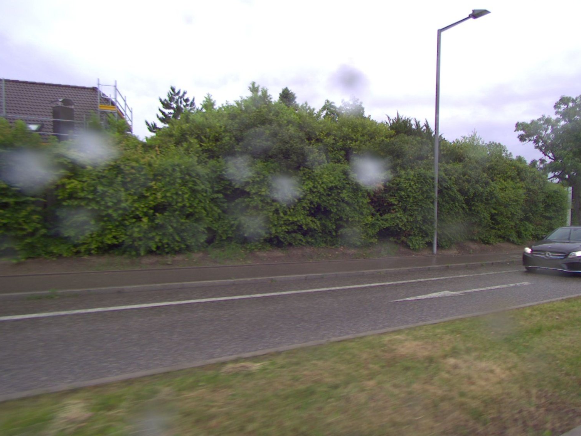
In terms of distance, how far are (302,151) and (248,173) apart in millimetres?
1977

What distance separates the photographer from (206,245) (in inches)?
474

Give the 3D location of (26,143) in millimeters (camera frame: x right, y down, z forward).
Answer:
(-5841, -1591, 8847)

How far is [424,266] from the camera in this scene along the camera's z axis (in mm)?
11511

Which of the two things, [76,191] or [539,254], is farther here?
[539,254]

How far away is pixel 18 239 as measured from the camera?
872 centimetres

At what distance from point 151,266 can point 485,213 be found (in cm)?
1360

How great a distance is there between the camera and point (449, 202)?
47.3 ft

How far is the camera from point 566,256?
428 inches

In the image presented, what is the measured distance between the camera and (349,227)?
41.4 feet

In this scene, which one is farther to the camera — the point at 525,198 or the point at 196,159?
the point at 525,198

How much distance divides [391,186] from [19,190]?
1095cm

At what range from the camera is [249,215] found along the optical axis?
11192mm

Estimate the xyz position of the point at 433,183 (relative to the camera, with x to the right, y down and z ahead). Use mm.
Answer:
(5377, -1250, 13938)

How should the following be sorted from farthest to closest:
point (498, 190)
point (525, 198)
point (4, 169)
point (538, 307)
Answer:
point (525, 198) > point (498, 190) > point (4, 169) > point (538, 307)

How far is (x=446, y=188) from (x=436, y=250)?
2.31m

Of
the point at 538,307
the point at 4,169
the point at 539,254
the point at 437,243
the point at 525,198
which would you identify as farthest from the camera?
the point at 525,198

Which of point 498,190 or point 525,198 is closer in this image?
point 498,190

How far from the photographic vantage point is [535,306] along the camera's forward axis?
215 inches

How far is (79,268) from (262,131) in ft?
19.4

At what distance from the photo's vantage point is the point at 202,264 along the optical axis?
10054 mm

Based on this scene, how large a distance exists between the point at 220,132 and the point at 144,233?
4098 millimetres

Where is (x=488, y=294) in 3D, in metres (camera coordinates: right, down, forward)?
(3.97, 1.48, 7.35)
